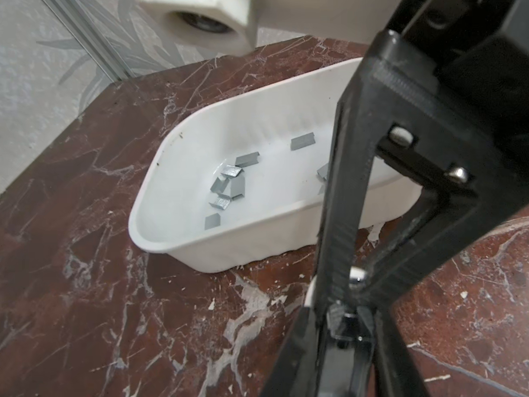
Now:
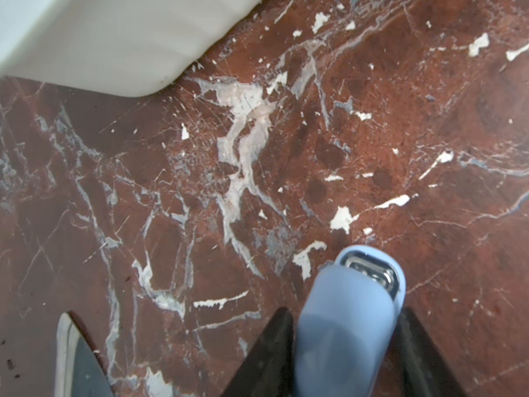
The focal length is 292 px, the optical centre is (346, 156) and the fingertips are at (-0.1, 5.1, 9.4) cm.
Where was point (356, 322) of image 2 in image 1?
out of view
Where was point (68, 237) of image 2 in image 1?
[93, 344]
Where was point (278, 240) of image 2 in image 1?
out of view
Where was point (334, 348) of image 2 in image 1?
out of view
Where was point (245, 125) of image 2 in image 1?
[249, 318]
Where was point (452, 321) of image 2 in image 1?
out of view
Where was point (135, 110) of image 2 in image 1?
[191, 275]
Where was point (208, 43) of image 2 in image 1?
[253, 260]
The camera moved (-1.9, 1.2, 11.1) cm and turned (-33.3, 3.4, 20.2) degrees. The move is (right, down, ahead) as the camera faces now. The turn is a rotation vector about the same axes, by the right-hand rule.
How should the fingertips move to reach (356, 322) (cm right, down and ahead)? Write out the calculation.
Same point in image 1: out of view, so can't triangulate
Depth ≈ 7.9 cm
Right of the camera ≈ 0.3 cm
Down from the camera ≈ 4.2 cm
From the fingertips = (right, down, depth) − fingertips = (0.3, 4.2, 7.9) − (-0.1, 5.1, 9.4) = (0.4, -0.9, -1.5) cm
Is that point where the fingertips would close? maybe
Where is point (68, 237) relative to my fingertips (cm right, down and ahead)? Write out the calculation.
Same point in image 1: (93, 344)
Lens distortion: small, but non-square pixels can throw off triangulation
Depth ≈ 17.4 cm
Right of the camera ≈ -16.6 cm
Down from the camera ≈ 4.5 cm
From the fingertips = (right, down, depth) − fingertips = (-16.6, 4.5, 17.4) − (-0.1, 5.1, 9.4) = (-16.5, -0.6, 8.0) cm
Is that point where the fingertips would close? no
